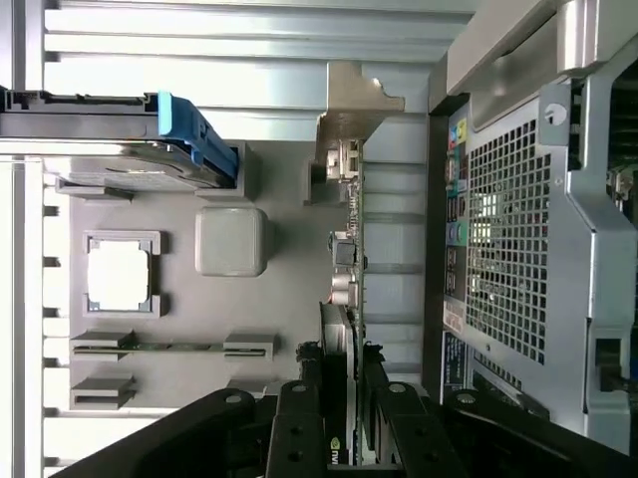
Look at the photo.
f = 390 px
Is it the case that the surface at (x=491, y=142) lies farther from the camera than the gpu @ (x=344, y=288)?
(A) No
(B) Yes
B
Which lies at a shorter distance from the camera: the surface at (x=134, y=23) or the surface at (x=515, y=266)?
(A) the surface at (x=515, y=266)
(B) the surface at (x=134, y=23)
A
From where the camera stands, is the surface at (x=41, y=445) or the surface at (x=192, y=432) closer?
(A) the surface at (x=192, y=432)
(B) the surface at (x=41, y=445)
A
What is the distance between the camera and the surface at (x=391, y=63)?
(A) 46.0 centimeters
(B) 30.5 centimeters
B
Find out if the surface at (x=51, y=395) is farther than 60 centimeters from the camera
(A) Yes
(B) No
B
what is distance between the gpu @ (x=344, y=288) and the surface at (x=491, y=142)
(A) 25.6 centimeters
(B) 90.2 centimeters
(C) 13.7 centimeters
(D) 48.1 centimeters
C
